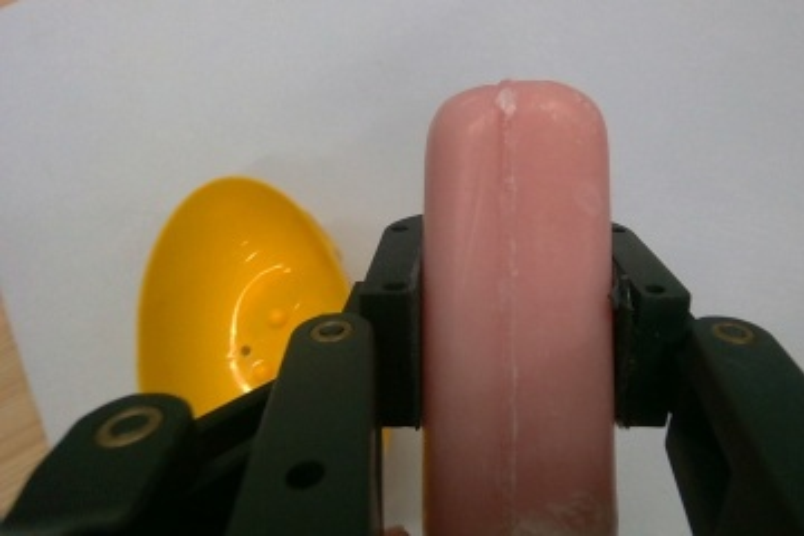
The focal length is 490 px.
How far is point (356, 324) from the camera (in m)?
0.077
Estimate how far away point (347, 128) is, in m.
0.238
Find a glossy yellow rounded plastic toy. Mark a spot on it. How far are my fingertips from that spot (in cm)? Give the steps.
Where the fingertips would meet: pixel (495, 247), depth ~ 10.8 cm
Glossy yellow rounded plastic toy: pixel (244, 275), depth ~ 18.6 cm
Ahead = object depth - fingertip depth = 18.6 - 10.8 = 7.8 cm
Right of the fingertips ~ -9.3 cm
Down from the fingertips ~ 0.7 cm
Distance = sqrt(ahead**2 + right**2 + down**2) = sqrt(7.8**2 + (-9.3)**2 + 0.7**2) = 12.2 cm
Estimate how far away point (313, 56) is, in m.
0.249
